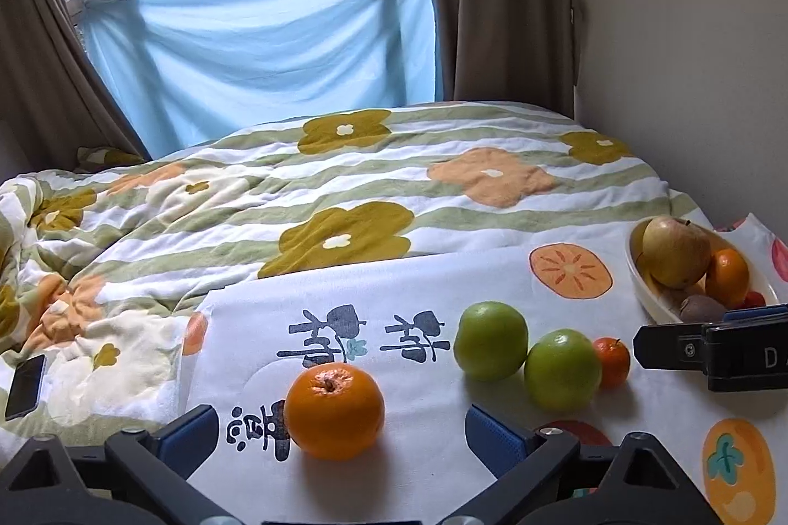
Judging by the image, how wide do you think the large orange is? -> 6.0 cm
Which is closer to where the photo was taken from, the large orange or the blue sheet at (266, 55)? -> the large orange
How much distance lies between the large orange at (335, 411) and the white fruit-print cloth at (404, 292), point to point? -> 15.5 cm
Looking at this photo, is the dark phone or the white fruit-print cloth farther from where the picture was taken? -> the dark phone
